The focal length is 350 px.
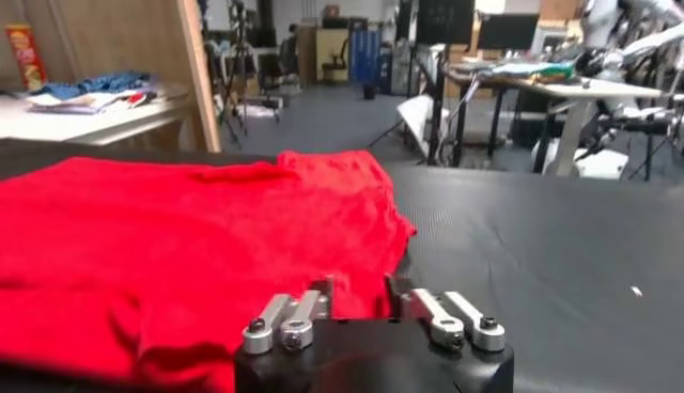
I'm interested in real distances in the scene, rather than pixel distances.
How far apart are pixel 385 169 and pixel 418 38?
5.676 feet

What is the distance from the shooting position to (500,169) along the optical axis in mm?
2738

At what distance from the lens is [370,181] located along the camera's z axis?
456mm

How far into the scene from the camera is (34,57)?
1.18 meters

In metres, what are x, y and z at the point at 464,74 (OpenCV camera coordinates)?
(0.713, -0.759, 2.076)

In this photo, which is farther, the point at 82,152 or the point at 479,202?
the point at 82,152

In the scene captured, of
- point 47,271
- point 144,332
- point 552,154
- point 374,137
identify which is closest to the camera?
point 144,332

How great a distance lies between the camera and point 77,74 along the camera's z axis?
1337mm

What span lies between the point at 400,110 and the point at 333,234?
2783 millimetres

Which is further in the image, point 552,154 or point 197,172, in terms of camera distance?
point 552,154

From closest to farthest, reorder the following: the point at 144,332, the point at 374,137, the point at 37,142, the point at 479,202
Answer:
the point at 144,332 → the point at 479,202 → the point at 37,142 → the point at 374,137

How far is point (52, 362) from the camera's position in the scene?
195 mm

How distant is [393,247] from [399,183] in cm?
17.0

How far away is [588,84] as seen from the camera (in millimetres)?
1217

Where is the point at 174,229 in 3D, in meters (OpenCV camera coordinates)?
(-0.161, 0.026, 0.334)

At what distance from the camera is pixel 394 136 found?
3600mm

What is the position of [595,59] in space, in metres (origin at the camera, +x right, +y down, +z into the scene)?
(1.428, -0.811, 1.974)

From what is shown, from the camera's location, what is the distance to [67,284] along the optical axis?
0.834 ft

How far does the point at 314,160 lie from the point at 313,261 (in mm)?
252

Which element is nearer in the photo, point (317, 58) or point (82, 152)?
point (82, 152)

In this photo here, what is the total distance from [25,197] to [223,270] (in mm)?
305

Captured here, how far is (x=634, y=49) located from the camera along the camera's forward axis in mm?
1884

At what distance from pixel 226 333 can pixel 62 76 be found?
1.62 meters
